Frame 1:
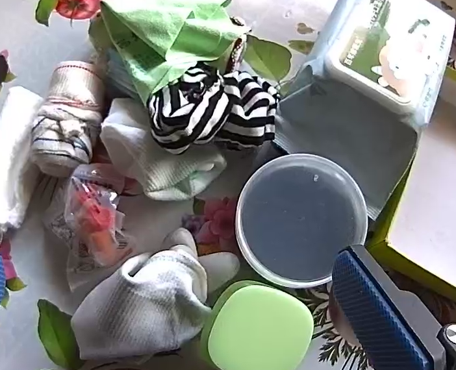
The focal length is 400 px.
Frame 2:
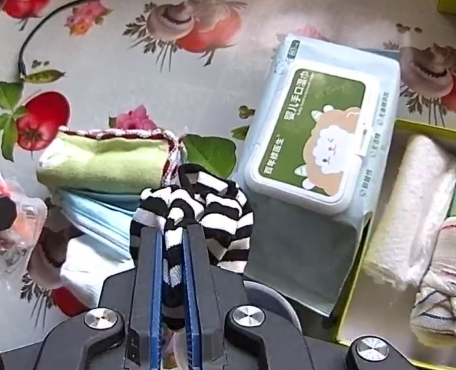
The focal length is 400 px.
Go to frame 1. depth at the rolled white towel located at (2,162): 24.4 centimetres
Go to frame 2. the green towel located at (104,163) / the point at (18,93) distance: 19.1 centimetres
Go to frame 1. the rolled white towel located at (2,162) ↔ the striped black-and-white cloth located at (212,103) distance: 15.3 centimetres
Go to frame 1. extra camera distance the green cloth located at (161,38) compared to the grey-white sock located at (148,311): 3.7 centimetres
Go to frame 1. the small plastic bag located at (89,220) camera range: 22.8 centimetres
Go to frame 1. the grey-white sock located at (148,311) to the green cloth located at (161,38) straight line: 16.4 centimetres
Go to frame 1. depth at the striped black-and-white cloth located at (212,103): 21.0 centimetres
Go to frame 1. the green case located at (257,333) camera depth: 18.5 centimetres
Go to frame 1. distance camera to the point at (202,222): 26.4 centimetres
